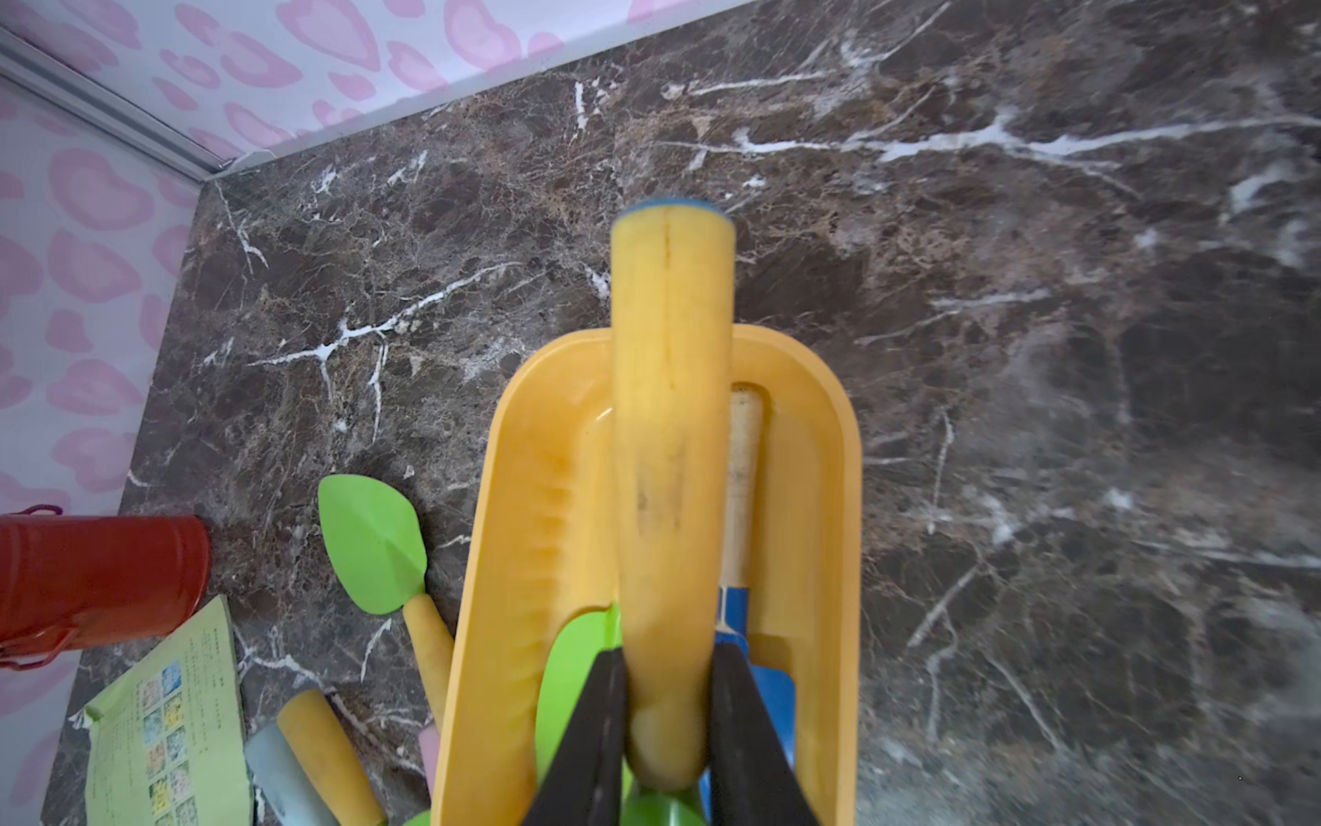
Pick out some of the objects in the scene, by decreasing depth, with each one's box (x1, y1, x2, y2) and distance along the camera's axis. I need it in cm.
- green paper card: [83, 596, 253, 826], 35.6 cm
- green toy shovel: [318, 474, 454, 726], 31.0 cm
- yellow plastic tray: [432, 326, 861, 826], 24.5 cm
- green toy shovel: [535, 605, 633, 799], 24.4 cm
- blue toy shovel: [700, 388, 796, 819], 20.0 cm

